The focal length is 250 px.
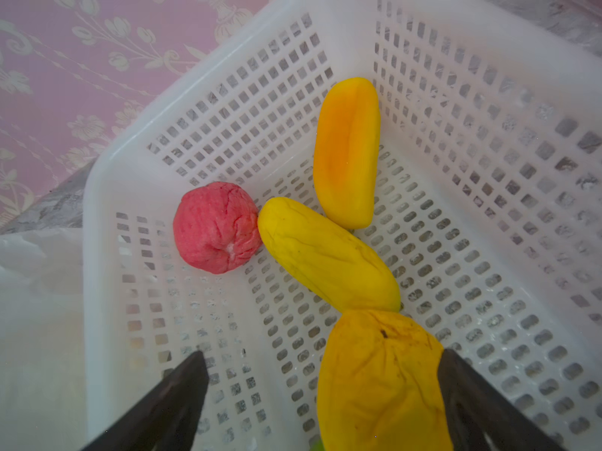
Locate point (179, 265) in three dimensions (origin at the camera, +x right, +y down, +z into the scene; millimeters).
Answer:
(-97, 30, 215)

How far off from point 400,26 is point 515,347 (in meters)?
0.20

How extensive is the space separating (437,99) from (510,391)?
0.576 ft

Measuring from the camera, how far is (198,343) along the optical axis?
18.6cm

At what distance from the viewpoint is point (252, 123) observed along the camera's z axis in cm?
22.9

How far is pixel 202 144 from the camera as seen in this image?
229 mm

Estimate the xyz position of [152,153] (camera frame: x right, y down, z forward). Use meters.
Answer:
(-0.122, -0.056, 0.219)

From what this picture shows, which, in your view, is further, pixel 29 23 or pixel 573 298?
pixel 29 23

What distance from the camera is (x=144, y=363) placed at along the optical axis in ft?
0.51

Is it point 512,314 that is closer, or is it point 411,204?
point 512,314

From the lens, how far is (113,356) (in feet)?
0.48

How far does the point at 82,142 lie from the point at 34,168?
0.09m

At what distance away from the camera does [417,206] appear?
0.20 meters

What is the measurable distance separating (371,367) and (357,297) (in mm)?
40

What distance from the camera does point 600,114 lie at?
0.09 meters

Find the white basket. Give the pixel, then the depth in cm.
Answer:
[505, 136], 12.5 cm

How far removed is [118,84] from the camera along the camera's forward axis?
394mm

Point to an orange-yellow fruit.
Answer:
(379, 383)

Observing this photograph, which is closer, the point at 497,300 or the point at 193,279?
the point at 497,300
